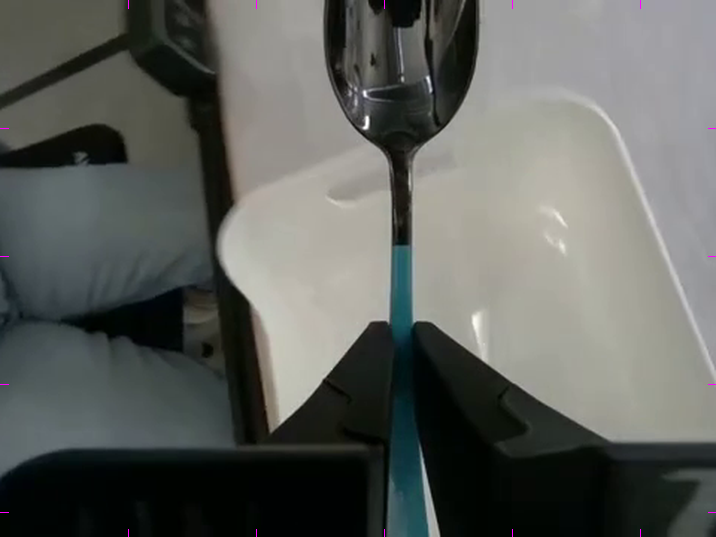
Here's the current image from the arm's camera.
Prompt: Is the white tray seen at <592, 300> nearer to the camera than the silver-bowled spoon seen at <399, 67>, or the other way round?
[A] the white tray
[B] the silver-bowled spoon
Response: B

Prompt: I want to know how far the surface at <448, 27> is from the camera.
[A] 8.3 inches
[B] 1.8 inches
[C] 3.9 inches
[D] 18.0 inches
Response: C

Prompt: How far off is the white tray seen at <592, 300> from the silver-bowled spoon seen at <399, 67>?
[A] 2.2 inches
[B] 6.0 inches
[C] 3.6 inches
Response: B

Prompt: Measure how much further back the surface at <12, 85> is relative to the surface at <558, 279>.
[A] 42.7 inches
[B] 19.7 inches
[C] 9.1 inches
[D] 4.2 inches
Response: A

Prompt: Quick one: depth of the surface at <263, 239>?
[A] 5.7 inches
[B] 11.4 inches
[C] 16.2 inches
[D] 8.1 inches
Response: D

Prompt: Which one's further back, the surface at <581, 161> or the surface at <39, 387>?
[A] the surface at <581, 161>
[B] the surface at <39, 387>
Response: B

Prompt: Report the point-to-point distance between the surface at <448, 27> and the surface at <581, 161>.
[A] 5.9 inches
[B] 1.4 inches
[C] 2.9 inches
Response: A

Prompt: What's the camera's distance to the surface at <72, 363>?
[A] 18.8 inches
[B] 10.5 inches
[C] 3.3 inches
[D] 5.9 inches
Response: A

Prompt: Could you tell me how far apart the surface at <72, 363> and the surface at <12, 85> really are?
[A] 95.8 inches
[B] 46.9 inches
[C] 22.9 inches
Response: B

